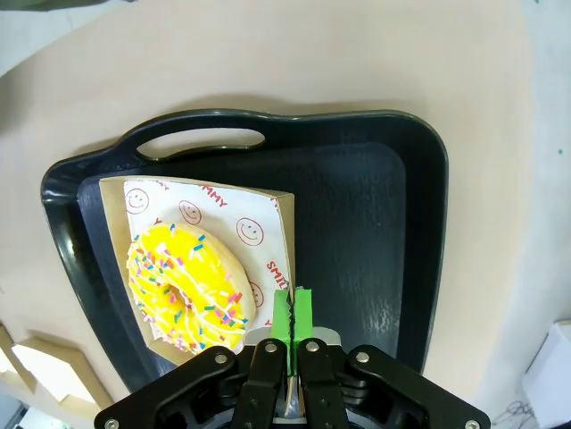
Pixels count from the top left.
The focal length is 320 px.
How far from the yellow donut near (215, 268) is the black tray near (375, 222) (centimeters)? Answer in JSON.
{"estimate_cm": 10.3}

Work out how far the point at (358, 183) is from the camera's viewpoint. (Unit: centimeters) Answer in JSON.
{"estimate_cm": 19.2}

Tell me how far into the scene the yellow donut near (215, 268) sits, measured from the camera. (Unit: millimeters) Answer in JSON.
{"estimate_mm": 162}

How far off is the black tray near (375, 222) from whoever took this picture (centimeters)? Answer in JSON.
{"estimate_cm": 20.0}

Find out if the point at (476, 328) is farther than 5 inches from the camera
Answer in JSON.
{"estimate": true}

